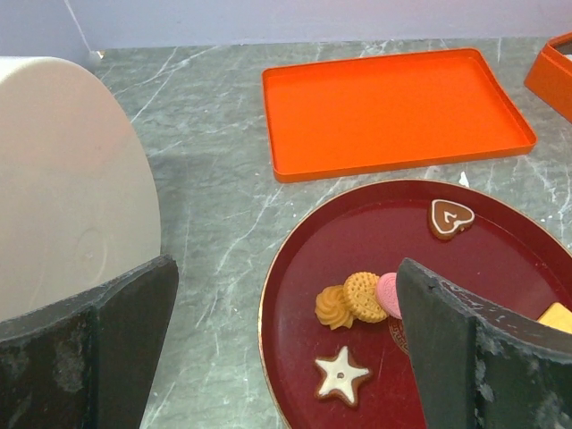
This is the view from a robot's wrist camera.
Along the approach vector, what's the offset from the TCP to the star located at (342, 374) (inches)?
0.7in or so.

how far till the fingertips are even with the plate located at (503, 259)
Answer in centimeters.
Estimated 13.1cm.

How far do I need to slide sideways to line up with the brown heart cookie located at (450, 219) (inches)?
Probably 6.3in right.

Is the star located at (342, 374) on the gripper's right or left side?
Right!

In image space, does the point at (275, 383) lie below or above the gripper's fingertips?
In the picture, the point at (275, 383) is below the gripper's fingertips.

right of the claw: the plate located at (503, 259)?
yes

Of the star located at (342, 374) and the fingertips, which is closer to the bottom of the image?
The star located at (342, 374) is nearer the bottom of the image than the fingertips.

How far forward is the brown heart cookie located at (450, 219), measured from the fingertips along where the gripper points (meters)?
0.172m more.

